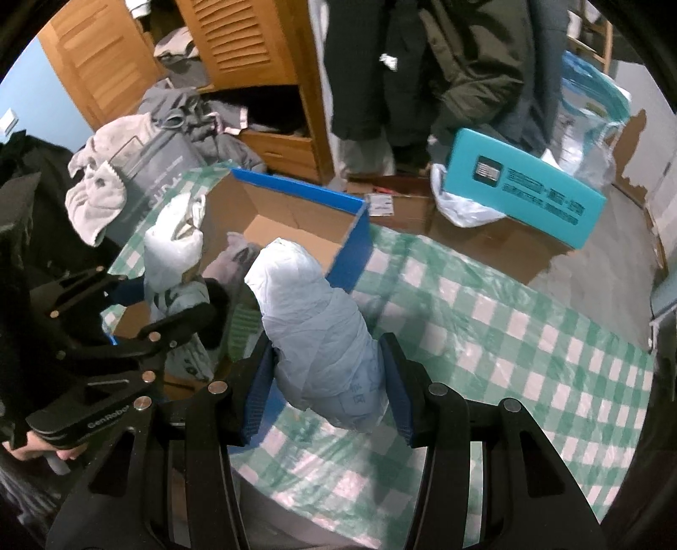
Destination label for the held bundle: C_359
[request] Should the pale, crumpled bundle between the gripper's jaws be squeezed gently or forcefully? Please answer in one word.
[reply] Gently
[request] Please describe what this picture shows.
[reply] A black robotic gripper holds a pale, crumpled bundle above a checked tablecloth, beside an open box of soft items, with wooden cabinets and hanging clothes in the background.
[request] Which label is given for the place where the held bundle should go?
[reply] C_359
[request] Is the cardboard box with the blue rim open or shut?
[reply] It is open.
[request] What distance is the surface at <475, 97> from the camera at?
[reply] approximately 307 millimetres
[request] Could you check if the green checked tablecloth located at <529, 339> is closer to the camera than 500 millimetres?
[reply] yes
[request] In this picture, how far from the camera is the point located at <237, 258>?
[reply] approximately 325 millimetres
